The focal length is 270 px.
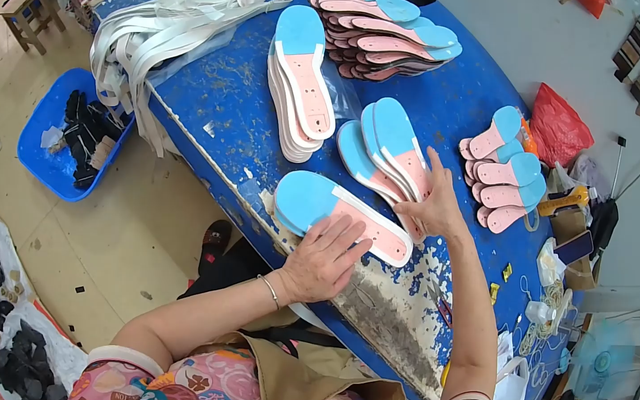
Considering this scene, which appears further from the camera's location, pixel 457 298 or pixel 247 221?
pixel 247 221

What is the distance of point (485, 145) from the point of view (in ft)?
1.776

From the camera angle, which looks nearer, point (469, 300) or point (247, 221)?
point (469, 300)

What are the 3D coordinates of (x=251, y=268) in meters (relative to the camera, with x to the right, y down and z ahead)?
(-0.239, 0.240, 0.920)

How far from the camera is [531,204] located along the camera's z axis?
539 millimetres

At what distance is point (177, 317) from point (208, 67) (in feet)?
1.373

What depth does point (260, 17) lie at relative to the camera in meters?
0.488

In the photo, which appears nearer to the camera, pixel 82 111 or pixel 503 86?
pixel 503 86

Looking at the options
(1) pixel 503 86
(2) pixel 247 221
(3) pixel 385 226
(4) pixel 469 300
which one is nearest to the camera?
(4) pixel 469 300

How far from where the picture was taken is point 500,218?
0.516 m

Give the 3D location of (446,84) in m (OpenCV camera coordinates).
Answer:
(0.327, -0.294, 0.600)

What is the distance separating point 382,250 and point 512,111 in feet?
1.815

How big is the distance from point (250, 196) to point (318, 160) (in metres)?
0.127

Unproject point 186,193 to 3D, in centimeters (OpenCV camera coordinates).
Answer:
(-53.5, -2.8, 100.6)

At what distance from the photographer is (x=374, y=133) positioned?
1.340ft

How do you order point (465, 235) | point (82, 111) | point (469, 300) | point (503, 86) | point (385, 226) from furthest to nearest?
point (82, 111)
point (503, 86)
point (385, 226)
point (465, 235)
point (469, 300)

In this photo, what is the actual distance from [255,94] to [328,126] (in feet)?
0.529

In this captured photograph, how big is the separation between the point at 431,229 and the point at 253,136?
1.047 feet

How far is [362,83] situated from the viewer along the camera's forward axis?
1.697 feet

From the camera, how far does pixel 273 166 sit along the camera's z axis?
0.428 m

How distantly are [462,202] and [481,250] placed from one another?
0.397ft

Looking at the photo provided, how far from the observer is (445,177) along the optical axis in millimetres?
413

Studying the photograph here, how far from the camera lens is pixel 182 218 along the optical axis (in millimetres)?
977
